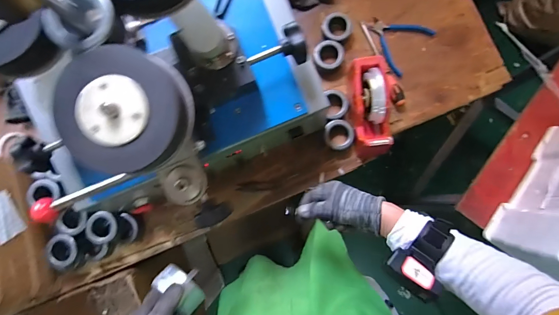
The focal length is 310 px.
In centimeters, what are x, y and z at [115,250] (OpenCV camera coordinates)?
(-37.9, 21.6, 72.5)

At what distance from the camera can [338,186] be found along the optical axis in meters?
0.458

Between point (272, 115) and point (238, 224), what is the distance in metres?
0.842

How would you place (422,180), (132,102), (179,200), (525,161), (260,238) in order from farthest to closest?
(260,238)
(422,180)
(525,161)
(179,200)
(132,102)

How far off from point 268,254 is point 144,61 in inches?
41.58

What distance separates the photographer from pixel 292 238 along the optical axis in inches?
48.61

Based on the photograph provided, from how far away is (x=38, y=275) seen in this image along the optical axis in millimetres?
656

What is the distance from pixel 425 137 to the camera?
1324mm

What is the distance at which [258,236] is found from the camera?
1285 mm

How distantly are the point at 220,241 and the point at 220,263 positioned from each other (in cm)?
9.1

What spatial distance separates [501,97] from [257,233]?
39.89 inches

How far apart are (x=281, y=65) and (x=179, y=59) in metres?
0.167

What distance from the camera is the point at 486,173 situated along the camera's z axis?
64.5cm

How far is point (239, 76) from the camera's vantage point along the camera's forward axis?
1.603 ft

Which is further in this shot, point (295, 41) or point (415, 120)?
point (415, 120)

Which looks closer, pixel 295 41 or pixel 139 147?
pixel 139 147

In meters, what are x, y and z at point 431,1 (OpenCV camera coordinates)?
(0.355, -0.363, 0.734)

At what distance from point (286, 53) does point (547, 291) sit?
43.8 centimetres

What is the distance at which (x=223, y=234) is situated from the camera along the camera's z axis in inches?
51.29

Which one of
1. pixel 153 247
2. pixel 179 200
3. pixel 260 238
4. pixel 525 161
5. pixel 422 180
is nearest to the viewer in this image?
pixel 179 200

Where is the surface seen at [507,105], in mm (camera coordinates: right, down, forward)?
(738, -167, 1005)

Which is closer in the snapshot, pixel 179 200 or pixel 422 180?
pixel 179 200

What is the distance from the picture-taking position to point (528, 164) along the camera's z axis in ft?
2.069
